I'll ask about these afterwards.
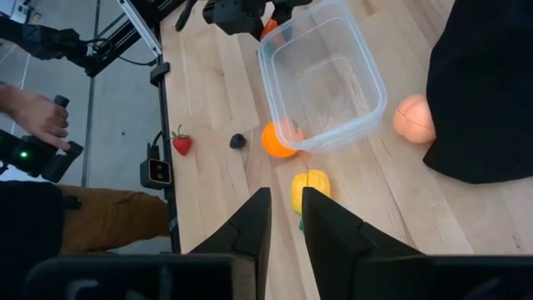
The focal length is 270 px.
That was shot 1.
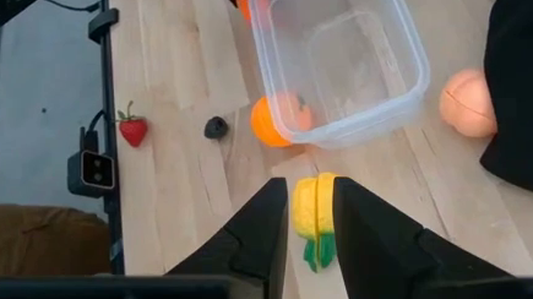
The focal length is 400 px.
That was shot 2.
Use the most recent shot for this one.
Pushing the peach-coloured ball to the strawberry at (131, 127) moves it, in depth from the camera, farther
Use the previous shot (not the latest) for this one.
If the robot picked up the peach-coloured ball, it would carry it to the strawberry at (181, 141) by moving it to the left in the frame.
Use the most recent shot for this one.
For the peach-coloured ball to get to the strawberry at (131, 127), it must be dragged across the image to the left.
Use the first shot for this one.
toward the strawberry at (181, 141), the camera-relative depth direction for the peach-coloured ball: farther
